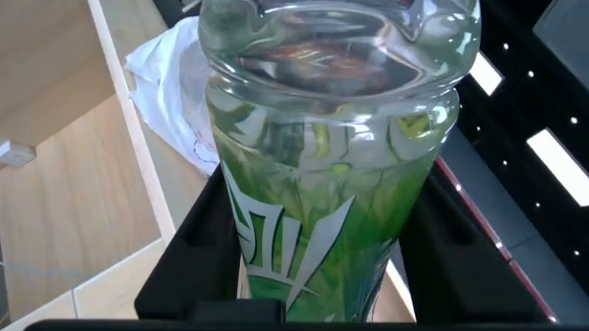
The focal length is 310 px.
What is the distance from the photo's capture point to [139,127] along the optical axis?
403 millimetres

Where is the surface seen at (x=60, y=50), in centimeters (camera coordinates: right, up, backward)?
(-66.1, 32.6, -89.0)

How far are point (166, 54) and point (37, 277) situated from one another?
106.5 cm

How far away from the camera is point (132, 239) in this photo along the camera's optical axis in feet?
3.21

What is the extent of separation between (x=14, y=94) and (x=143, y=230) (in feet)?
1.78

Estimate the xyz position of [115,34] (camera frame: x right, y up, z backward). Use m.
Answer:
(-0.276, 0.201, -0.484)

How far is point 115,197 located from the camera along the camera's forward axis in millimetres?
1051

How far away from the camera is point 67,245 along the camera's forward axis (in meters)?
1.07

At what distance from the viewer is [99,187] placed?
1.09 metres

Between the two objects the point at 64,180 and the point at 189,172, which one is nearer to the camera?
the point at 189,172

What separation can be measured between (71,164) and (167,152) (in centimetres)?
94.0

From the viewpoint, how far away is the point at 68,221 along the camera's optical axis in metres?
1.09

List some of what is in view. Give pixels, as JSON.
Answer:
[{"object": "bottle", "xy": [324, 231]}]

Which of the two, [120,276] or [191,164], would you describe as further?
[191,164]

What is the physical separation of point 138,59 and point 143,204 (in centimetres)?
67.2

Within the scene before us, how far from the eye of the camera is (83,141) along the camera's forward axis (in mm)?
1129

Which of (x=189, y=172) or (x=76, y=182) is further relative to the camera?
(x=76, y=182)

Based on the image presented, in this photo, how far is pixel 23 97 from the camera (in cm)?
94.4
